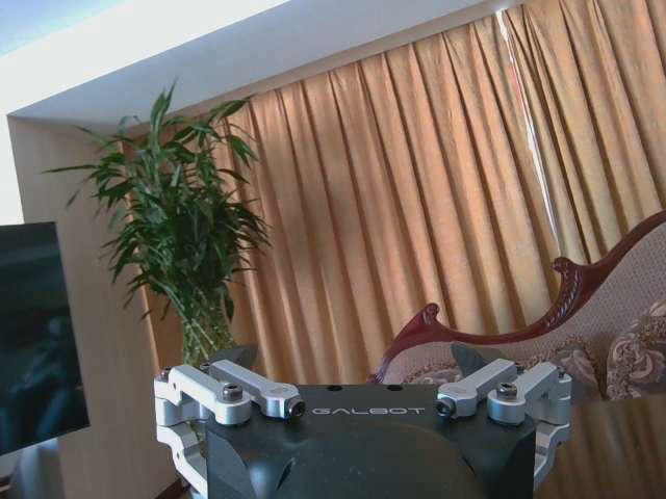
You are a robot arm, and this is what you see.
camera-to-point at <22, 444> distance - 1.64 m.
the point at <433, 95> camera depth - 2.34 m.
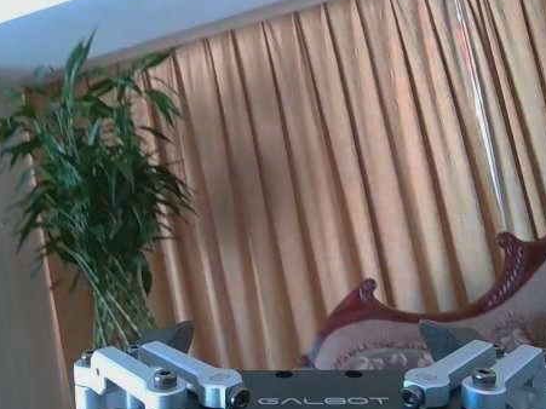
camera-to-point at <460, 312> distance - 1.83 m.
the point at <113, 257> camera depth - 1.96 m.
